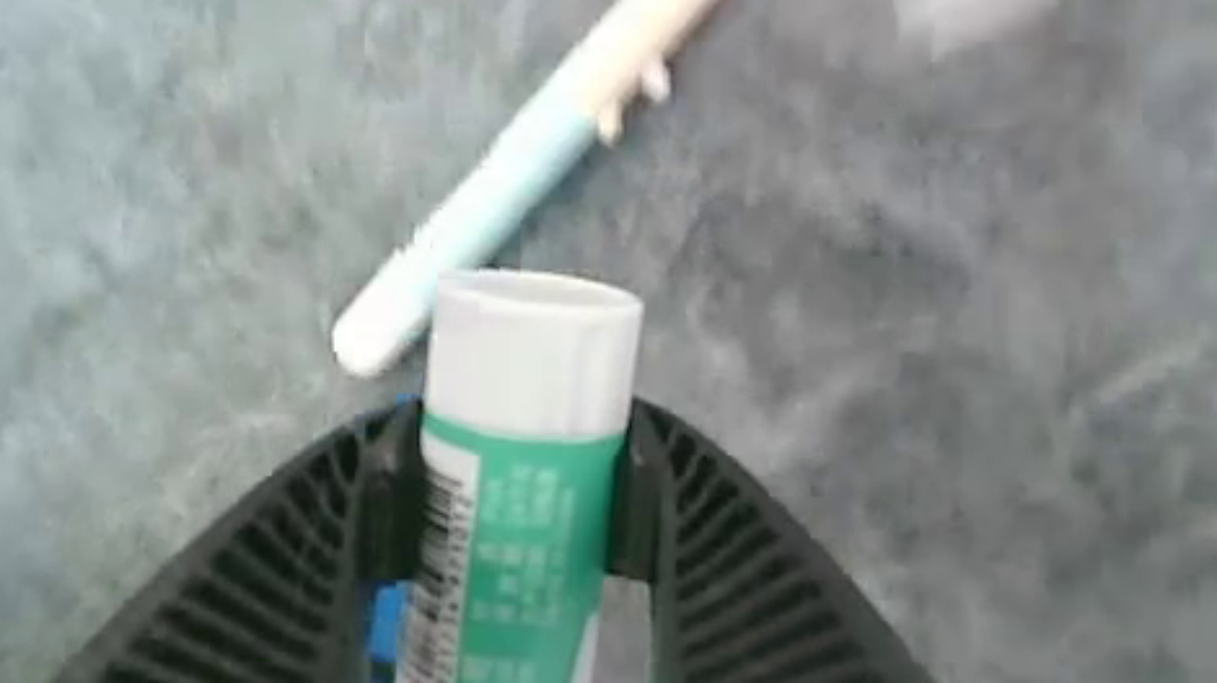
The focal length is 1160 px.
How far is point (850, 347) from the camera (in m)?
0.221
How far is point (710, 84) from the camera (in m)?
0.232
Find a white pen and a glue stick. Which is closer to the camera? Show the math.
White pen: pixel (617, 55), depth ≈ 22.4 cm
Glue stick: pixel (506, 531), depth ≈ 11.6 cm
Comparison: 11.6 < 22.4
Closer to the camera: glue stick
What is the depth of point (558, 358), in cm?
11.5
